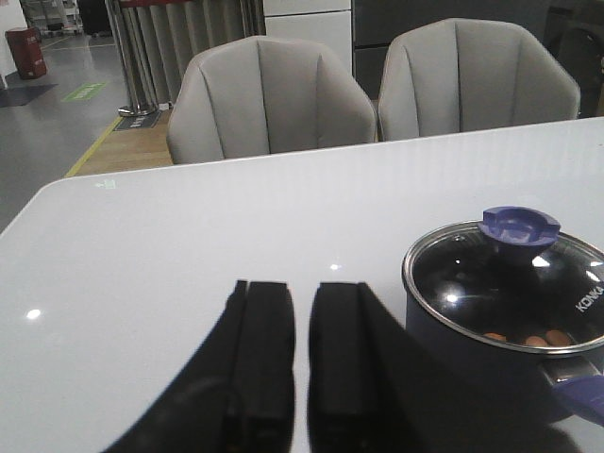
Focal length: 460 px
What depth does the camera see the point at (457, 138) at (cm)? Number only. 91.0
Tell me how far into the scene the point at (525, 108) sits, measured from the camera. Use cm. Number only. 117.4
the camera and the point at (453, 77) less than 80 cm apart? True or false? false
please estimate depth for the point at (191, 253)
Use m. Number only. 0.617
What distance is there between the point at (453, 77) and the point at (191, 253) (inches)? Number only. 35.4
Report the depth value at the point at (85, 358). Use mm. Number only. 461
